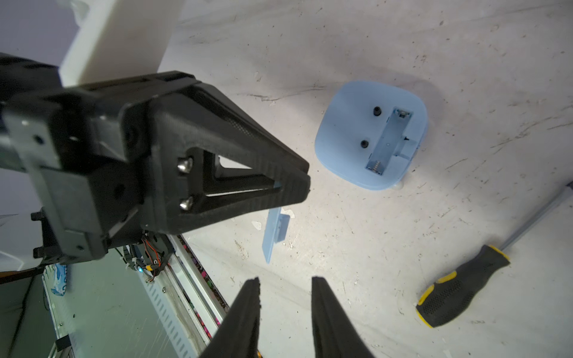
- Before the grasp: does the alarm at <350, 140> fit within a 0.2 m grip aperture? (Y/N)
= Y
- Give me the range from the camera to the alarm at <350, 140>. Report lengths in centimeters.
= 19.7
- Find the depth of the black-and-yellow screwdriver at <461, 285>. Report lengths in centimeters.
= 16.8
